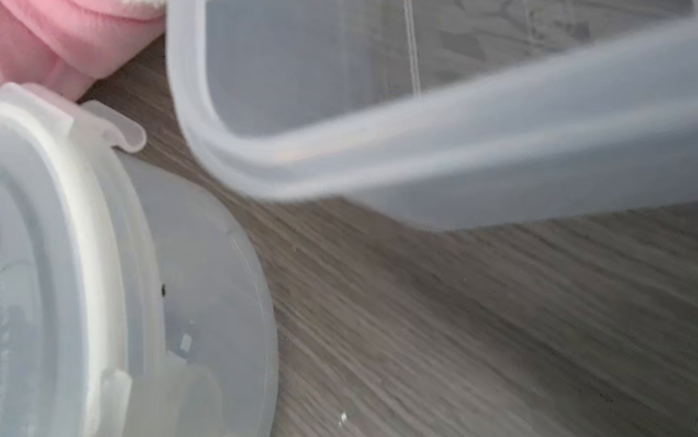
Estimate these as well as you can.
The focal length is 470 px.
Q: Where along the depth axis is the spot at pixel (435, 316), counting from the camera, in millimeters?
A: 152mm
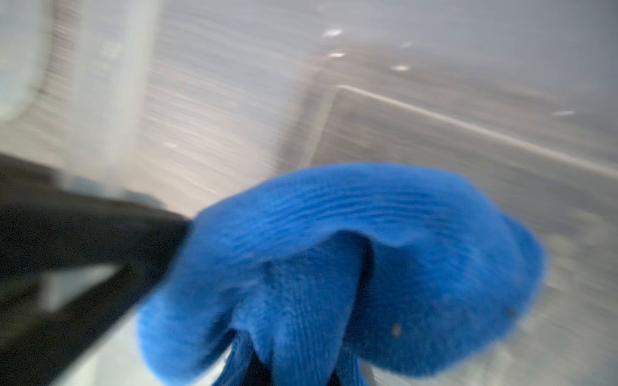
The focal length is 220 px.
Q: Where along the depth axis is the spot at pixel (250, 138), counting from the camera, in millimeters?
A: 104mm
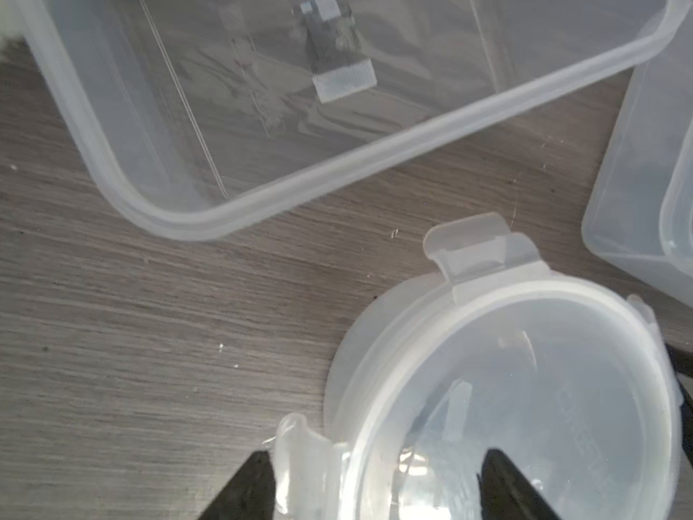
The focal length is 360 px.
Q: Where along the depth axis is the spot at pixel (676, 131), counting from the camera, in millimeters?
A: 183mm
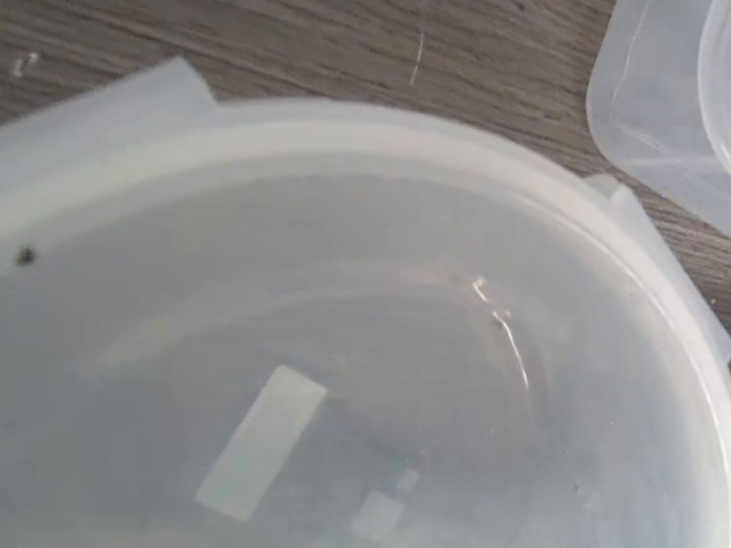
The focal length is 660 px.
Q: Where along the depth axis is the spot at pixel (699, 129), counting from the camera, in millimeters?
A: 134mm
